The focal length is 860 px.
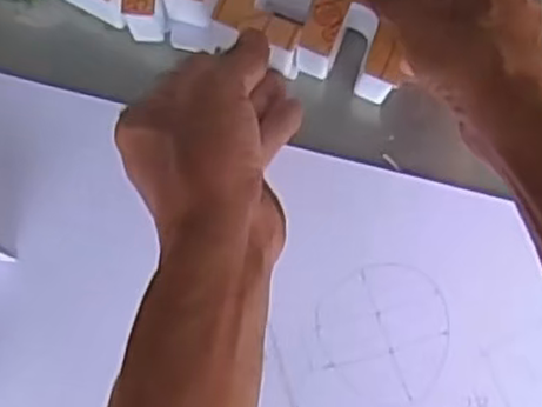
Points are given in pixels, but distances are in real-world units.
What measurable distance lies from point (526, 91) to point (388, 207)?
0.139 m

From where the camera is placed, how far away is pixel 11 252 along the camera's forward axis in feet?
1.600

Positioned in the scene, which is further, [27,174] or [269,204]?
[27,174]

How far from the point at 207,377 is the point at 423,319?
0.591ft

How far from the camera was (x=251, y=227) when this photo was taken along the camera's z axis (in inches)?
14.24

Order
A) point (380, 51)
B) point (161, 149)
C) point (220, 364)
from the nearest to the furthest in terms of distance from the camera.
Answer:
1. point (220, 364)
2. point (161, 149)
3. point (380, 51)

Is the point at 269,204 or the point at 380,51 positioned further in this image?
the point at 380,51

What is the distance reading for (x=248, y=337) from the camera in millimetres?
351

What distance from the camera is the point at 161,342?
13.11 inches

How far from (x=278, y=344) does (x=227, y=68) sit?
0.163 metres

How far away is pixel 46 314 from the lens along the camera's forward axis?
19.02 inches

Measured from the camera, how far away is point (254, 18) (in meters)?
0.457

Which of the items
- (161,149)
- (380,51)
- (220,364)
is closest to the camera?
(220,364)

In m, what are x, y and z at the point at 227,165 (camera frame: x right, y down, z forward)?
(-0.018, -0.016, 0.361)

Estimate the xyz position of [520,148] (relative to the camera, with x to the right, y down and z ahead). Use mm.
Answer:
(103, -23, 352)

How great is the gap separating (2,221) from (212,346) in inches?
8.06

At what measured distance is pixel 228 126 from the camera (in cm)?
36.5

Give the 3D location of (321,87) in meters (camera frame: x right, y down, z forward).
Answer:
(0.031, -0.071, 0.531)

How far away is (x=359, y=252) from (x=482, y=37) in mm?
150

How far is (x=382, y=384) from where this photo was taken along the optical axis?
0.471 m

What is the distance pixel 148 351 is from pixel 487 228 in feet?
0.725

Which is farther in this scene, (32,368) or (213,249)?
(32,368)

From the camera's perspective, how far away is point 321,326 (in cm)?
47.4
